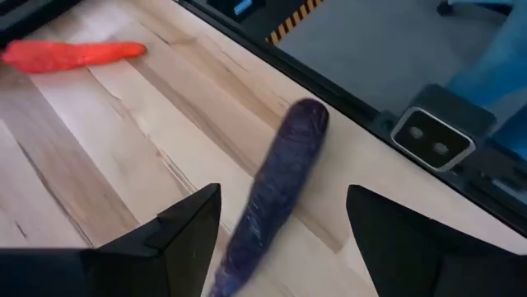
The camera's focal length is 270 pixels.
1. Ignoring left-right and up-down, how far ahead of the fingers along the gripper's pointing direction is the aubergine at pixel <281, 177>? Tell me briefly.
Approx. 0.067 m.
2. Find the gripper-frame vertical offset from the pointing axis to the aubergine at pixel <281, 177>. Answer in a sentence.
It's 0.023 m down in the gripper's frame.
